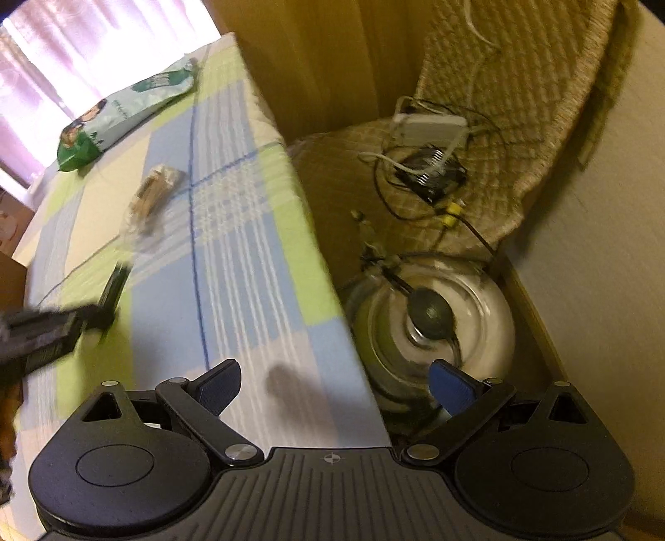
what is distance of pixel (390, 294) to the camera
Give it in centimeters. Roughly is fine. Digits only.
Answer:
35
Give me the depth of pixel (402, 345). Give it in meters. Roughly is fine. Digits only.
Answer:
0.32
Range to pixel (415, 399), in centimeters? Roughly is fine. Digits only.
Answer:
31
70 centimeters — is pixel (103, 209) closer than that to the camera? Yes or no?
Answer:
yes
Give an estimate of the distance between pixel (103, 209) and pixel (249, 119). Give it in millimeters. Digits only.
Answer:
219
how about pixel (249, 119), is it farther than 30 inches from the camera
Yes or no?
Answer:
no
